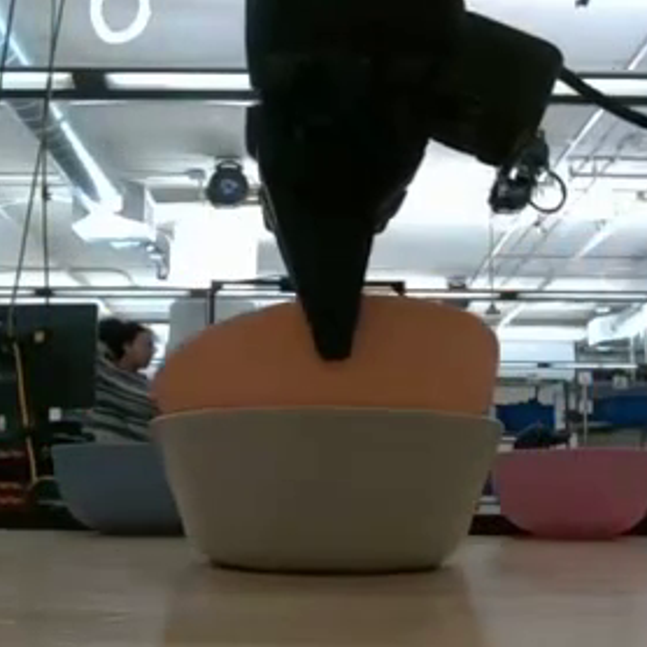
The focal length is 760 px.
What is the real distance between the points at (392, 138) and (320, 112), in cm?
2.6
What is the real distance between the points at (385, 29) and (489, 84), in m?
0.086
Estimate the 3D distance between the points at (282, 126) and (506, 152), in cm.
9.4
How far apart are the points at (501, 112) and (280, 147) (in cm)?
9.0
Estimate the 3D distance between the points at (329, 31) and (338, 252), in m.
0.088
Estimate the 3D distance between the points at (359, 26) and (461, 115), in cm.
10.6
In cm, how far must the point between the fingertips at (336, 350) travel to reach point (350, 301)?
2.1
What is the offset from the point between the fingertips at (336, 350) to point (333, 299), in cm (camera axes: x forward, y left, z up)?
-1.1, 0.1, 1.8
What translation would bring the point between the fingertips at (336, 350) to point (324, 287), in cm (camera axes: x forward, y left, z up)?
-1.2, 0.5, 2.2
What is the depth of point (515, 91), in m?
0.278
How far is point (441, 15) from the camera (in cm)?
20.7
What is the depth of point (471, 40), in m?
0.278
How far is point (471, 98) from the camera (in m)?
0.286
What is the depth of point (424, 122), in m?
0.317
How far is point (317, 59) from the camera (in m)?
0.272
